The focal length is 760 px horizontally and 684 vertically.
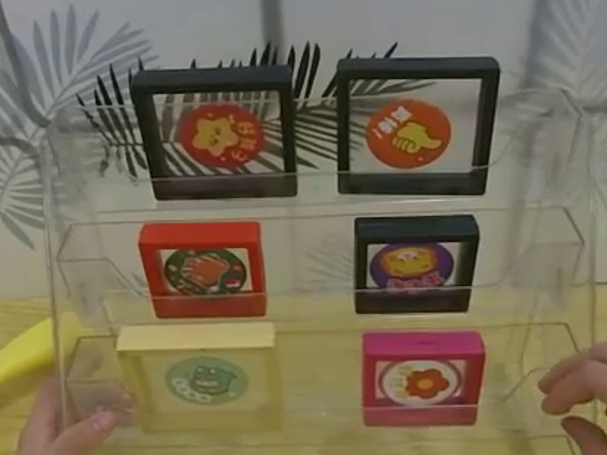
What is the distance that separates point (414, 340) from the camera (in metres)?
0.446

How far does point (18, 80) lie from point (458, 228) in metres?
0.355

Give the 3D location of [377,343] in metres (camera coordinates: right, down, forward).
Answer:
(0.043, 0.075, 0.442)

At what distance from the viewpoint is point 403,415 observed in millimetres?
468

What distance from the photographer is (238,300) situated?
0.474m

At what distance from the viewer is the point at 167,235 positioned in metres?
0.441

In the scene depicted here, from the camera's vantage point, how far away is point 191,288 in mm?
467

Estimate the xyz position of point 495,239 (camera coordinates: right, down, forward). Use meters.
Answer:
(0.166, 0.011, 0.661)

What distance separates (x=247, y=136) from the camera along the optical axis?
450mm

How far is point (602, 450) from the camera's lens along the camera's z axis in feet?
1.266

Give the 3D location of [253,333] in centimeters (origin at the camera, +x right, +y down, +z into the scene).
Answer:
(-2.8, 6.6, 42.2)

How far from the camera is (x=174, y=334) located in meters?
0.425

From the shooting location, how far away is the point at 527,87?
588 mm
